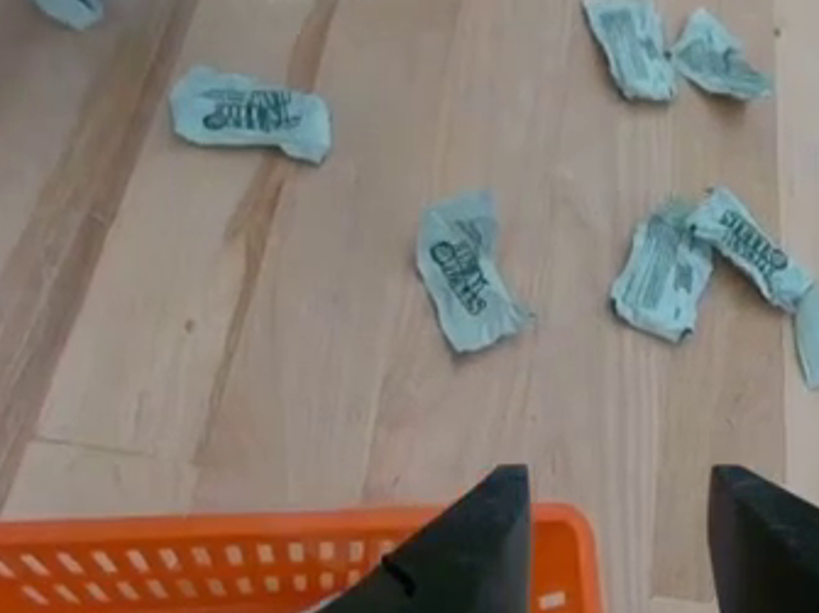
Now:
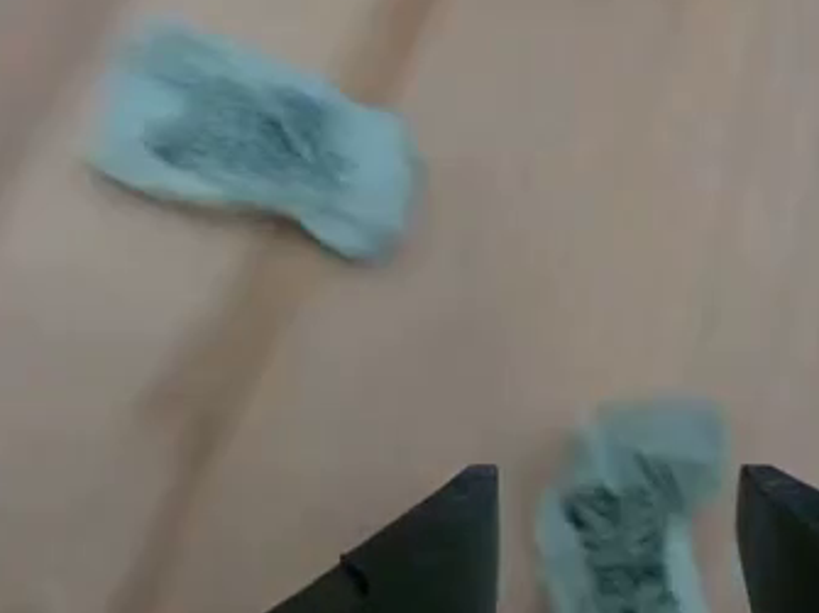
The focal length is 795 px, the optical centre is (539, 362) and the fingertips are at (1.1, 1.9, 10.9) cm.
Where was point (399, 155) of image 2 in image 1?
[322, 113]
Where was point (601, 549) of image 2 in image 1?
[449, 268]
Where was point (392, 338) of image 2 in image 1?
[334, 194]
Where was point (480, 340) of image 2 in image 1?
[376, 189]
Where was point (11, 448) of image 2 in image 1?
[169, 262]
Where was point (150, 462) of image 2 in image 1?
[232, 264]
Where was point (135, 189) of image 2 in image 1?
[200, 144]
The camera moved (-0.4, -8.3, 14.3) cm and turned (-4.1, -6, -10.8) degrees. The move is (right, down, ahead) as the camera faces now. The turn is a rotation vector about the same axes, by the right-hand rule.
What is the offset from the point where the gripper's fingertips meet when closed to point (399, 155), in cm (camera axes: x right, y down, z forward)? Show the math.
Same point in image 1: (322, 113)
Lens distortion: small
Without the rotation = (322, 113) rotated by (4.1, 6, 10.8) degrees = (460, 26)
Shift in y = 26 - 155 = -129 px
Pixels from centre = 26 - 362 = -336 px
Depth = (focal length * move down - pixels from centre * move ahead) / shift = (795 * (-8.3) - (-336) * 14.3) / (-129) = (-6598.5 - (-4804.8)) / (-129) = -1793.7 / (-129) = 13.9 cm
Right of the camera = (x - centre x) * depth / focal length = (399 - 539) * 13.9 / 795 = -2.4 cm
Down from the camera = (y - centre y) * depth / focal length = (155 - 362) * 13.9 / 795 = -3.6 cm
From the fingertips = (right, down, depth) - fingertips = (-2.4, -3.6, 13.9) - (1.1, 1.9, 10.9) = (-3.5, -5.5, 3.0) cm
Would closing now pinch that exact spot? no
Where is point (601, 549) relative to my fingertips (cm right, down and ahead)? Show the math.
Same point in image 1: (449, 268)
Lens distortion: small
Without the rotation = (449, 268) rotated by (4.1, 6, 10.8) degrees = (556, 203)
Shift in y = 203 - 549 = -346 px
Pixels from centre = 203 - 362 = -159 px
Depth = (focal length * move down - pixels from centre * move ahead) / shift = (795 * (-8.3) - (-159) * 14.3) / (-346) = (-6598.5 - (-2273.7)) / (-346) = -4324.8 / (-346) = 12.5 cm
Right of the camera = (x - centre x) * depth / focal length = (601 - 539) * 12.5 / 795 = 1.0 cm
Down from the camera = (y - centre y) * depth / focal length = (549 - 362) * 12.5 / 795 = 2.9 cm
From the fingertips = (right, down, depth) - fingertips = (1.0, 2.9, 12.5) - (1.1, 1.9, 10.9) = (-0.1, 1.0, 1.6) cm
Would closing now pinch that exact spot? maybe
